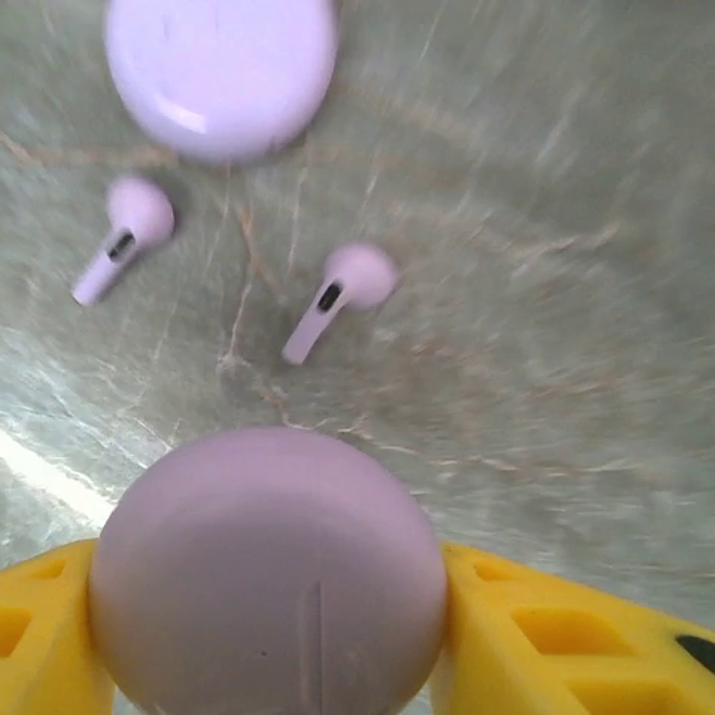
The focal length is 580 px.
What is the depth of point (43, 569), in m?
0.080
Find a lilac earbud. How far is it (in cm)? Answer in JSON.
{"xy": [361, 279], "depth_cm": 13.2}
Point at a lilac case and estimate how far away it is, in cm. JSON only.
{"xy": [222, 81], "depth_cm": 12.0}
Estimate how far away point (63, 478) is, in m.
0.149
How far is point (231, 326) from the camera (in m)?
0.145
